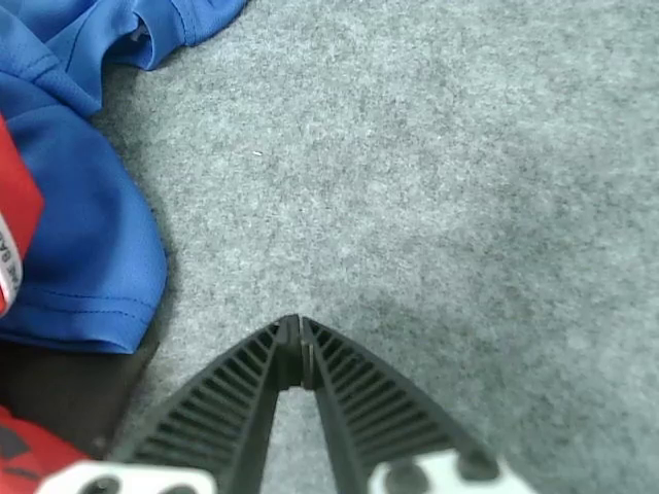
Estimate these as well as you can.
What's the depth of the point at (x=196, y=386) in this frame (millimetres)?
Answer:
97 mm.
If you stretched a string from the point at (x=154, y=78) straight to the point at (x=99, y=234), how long would it be (millimetres)?
Answer:
84 mm.
Between the point at (x=305, y=461) and the point at (x=154, y=78), which is at greater depth?
Answer:
The point at (x=154, y=78).
